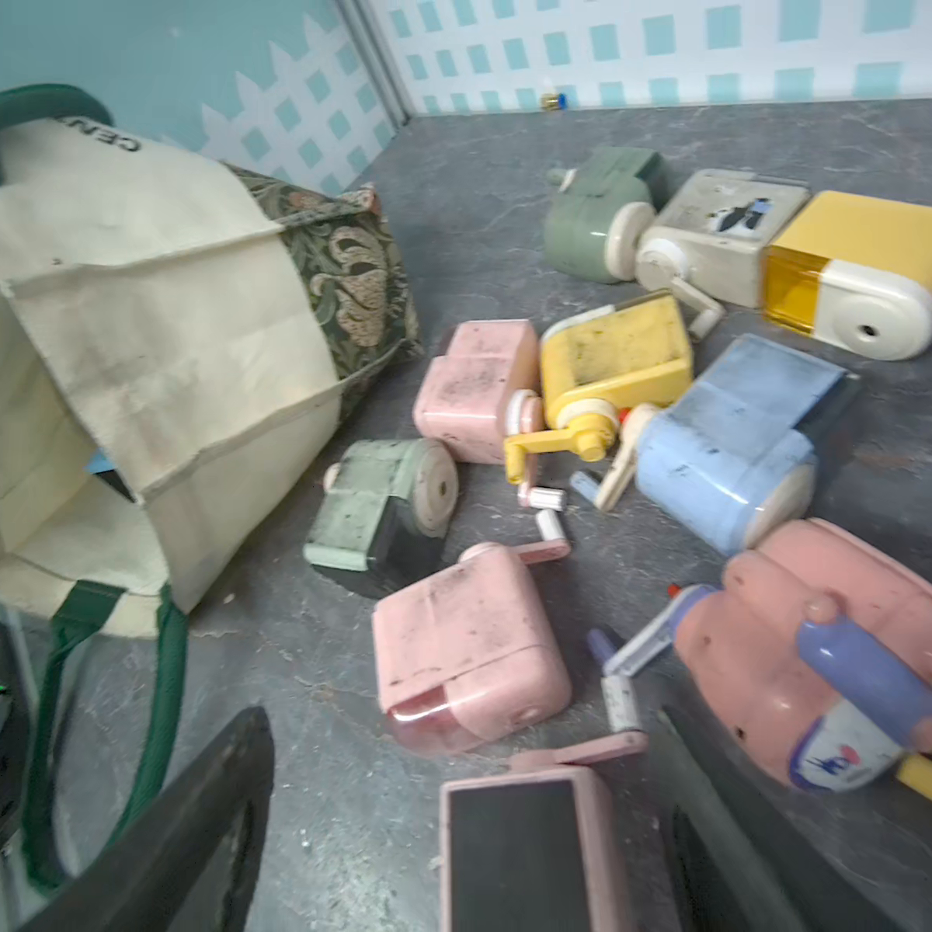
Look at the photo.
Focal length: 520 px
how far do the fingers have to go forward to get to the tote bag at pixel [117, 322]
Tell me briefly.
Answer: Approx. 22.3 centimetres.
alignment move for the tote bag at pixel [117, 322]? Tell me briefly.
Answer: Jog 19.4 centimetres to the left and 2.1 centimetres up.
How far is the dozen pencil sharpeners at pixel [471, 671] from the end of the gripper fingers? Tell me briefly.
Answer: 15.1 centimetres from the fingertips.
